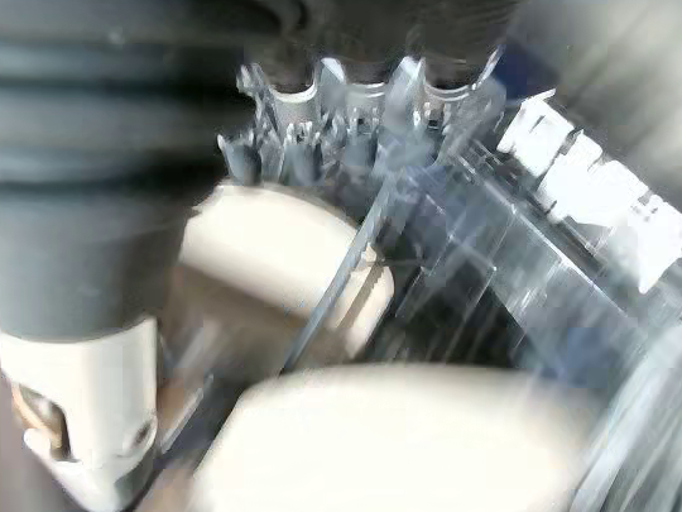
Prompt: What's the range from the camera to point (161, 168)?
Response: 6.6 cm.

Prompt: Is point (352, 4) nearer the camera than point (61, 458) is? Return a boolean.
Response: True

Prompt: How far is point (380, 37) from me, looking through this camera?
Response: 8.5 cm.

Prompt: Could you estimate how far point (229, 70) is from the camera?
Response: 6.7 cm.

